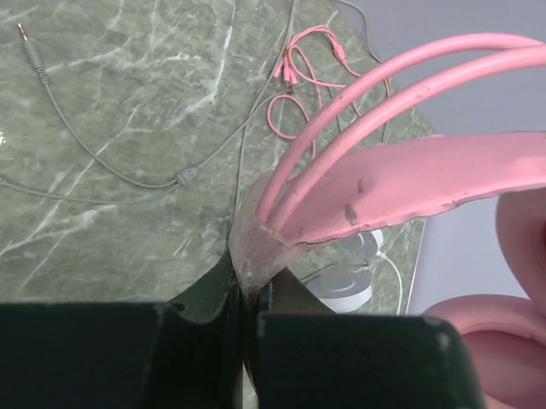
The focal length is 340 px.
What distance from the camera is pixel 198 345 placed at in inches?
1.89

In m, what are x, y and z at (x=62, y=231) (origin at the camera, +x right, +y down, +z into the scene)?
(-0.193, 0.023, 0.305)

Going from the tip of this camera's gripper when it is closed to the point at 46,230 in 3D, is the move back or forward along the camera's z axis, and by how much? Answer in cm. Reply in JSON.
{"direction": "forward", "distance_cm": 14.7}

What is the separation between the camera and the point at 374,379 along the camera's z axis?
0.031m

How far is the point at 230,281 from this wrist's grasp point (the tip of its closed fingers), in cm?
5.3

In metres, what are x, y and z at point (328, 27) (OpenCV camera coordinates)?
(0.091, -0.292, 0.539)

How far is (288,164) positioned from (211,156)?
0.312 metres

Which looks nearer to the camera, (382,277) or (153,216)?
(153,216)

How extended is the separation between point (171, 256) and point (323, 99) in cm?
34.5

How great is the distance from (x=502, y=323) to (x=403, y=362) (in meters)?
0.202

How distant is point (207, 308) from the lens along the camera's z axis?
76 mm

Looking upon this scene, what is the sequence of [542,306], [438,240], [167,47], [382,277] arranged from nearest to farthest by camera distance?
[542,306], [167,47], [382,277], [438,240]

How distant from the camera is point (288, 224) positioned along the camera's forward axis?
0.097m

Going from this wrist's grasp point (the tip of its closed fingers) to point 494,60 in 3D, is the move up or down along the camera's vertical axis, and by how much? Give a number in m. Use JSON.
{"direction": "up", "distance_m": 0.054}

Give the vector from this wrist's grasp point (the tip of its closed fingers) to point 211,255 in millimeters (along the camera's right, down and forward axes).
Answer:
(-69, 42, 265)

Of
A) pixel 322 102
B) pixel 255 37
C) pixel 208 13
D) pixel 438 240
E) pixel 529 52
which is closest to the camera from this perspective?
pixel 529 52

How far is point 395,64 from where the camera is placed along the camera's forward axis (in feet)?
0.316

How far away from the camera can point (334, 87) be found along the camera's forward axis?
0.556 m

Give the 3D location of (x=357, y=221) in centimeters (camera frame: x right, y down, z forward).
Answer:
(2.3, 0.4, 9.1)

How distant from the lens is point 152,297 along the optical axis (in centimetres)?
36.6

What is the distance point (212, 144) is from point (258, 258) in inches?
12.98

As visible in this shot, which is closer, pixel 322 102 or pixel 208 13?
pixel 208 13

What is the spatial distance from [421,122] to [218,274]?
2.633 ft

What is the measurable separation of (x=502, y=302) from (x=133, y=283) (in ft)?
1.061

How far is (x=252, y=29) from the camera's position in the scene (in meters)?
0.437

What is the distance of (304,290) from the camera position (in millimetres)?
92

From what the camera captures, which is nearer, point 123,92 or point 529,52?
point 529,52
